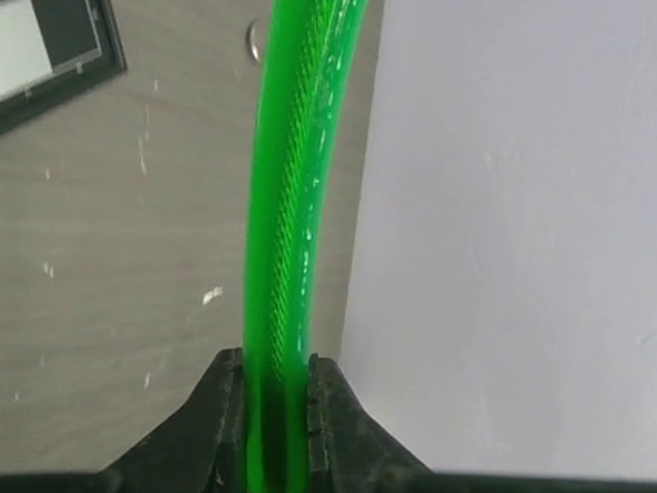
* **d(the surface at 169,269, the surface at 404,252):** 0.375 metres
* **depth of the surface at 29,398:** 0.349 metres
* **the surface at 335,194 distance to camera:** 0.697 metres
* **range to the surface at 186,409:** 0.101 metres
